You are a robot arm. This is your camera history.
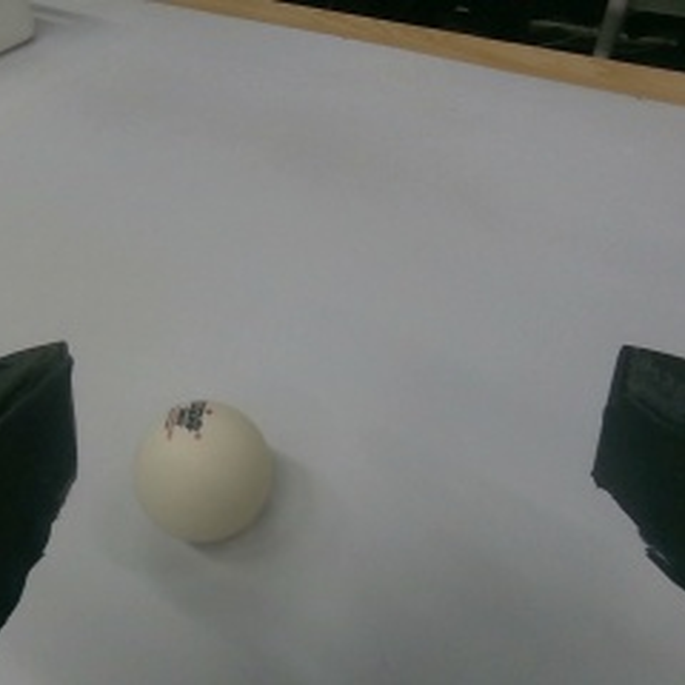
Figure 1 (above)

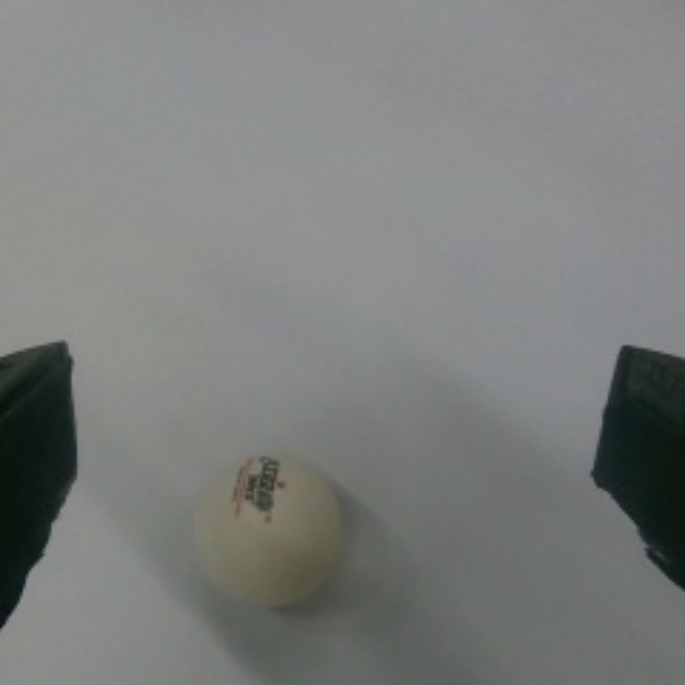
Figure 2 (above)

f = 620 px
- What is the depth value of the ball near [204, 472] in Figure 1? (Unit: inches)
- about 6.4 inches
